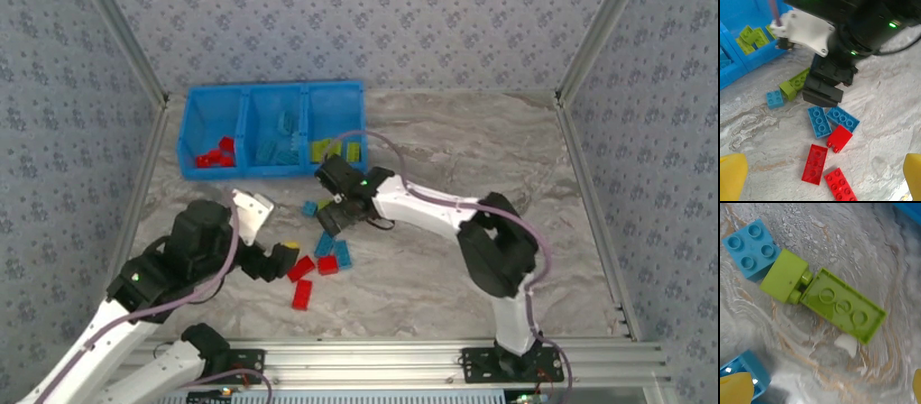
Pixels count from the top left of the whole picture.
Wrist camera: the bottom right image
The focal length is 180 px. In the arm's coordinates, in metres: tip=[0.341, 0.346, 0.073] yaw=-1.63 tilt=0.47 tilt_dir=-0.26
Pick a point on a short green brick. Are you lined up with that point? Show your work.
Short green brick: at (783, 275)
Where the gripper would land: (825, 354)
Offset right in the image ≈ -0.030 m
Offset up in the image ≈ 0.060 m
Image right, in the arm's axes = (cos(yaw), sin(yaw)) = (cos(-1.63), sin(-1.63)) = (-0.059, -0.998)
Image up, in the arm's axes = (-sin(yaw), cos(yaw)) = (0.998, -0.059)
Move = offset right · image right + offset up · image up = -0.030 · (-0.059, -0.998) + 0.060 · (0.998, -0.059) = (0.062, 0.026) m
New position = tip + move = (0.341, 0.346) + (0.062, 0.026) = (0.403, 0.372) m
Length of the move = √(0.062² + 0.026²) = 0.067 m
Lined up (within 0.02 m)? 0.067 ≥ 0.02, so no
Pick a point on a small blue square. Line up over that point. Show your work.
Small blue square: at (751, 246)
Where the gripper would land: (825, 354)
Offset right in the image ≈ -0.053 m
Offset up in the image ≈ 0.084 m
Image right, in the arm's axes = (cos(yaw), sin(yaw)) = (cos(-1.63), sin(-1.63)) = (-0.059, -0.998)
Image up, in the arm's axes = (-sin(yaw), cos(yaw)) = (0.998, -0.059)
Move = offset right · image right + offset up · image up = -0.053 · (-0.059, -0.998) + 0.084 · (0.998, -0.059) = (0.087, 0.048) m
New position = tip + move = (0.341, 0.346) + (0.087, 0.048) = (0.428, 0.394) m
Length of the move = √(0.087² + 0.048²) = 0.099 m
Already lined up (within 0.02 m)? 0.099 ≥ 0.02, so no
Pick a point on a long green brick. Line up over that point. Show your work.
Long green brick: at (841, 304)
Where the gripper would land: (825, 354)
Offset right in the image ≈ 0.013 m
Offset up in the image ≈ 0.042 m
Image right, in the arm's axes = (cos(yaw), sin(yaw)) = (cos(-1.63), sin(-1.63)) = (-0.059, -0.998)
Image up, in the arm's axes = (-sin(yaw), cos(yaw)) = (0.998, -0.059)
Move = offset right · image right + offset up · image up = 0.013 · (-0.059, -0.998) + 0.042 · (0.998, -0.059) = (0.041, -0.015) m
New position = tip + move = (0.341, 0.346) + (0.041, -0.015) = (0.382, 0.331) m
Length of the move = √(0.041² + (-0.015)²) = 0.044 m
Already lined up (within 0.02 m)? 0.044 ≥ 0.02, so no
